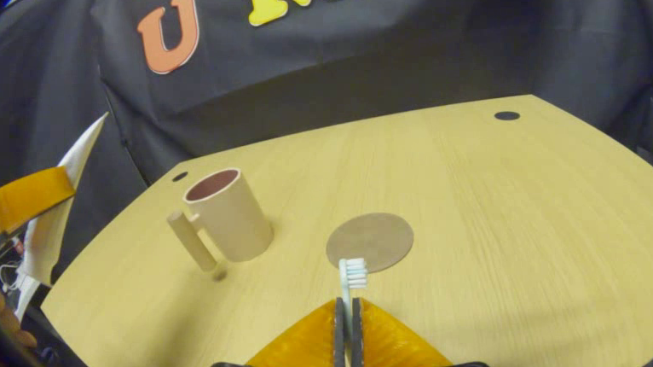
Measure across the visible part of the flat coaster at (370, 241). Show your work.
Actual size ≈ 9.5 cm
Opposite edges: (326, 242), (413, 242)
Size in the image = 413 − 326 = 87 px
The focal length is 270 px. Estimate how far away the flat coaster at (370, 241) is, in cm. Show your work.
Depth = focal length × actual size ÷ size in the image = 270 × 9.5 ÷ 87 = 29.5 cm
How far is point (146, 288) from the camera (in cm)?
28.0
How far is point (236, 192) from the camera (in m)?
0.273
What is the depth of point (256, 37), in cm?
59.1
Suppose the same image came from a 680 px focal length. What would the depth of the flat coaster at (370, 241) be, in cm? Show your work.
Depth = focal length × actual size ÷ size in the image = 680 × 9.5 ÷ 87 = 74.3 cm
